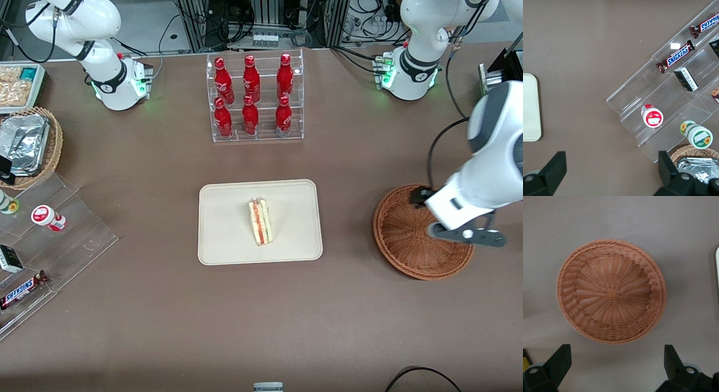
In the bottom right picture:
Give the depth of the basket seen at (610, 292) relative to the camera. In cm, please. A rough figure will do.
Roughly 46 centimeters
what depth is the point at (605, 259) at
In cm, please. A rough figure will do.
Roughly 43 centimeters
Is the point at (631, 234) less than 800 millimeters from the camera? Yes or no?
Yes
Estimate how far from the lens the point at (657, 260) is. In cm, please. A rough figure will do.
Roughly 43 centimeters
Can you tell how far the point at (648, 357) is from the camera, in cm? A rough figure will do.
Roughly 54 centimeters
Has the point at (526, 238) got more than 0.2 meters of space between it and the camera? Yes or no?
Yes
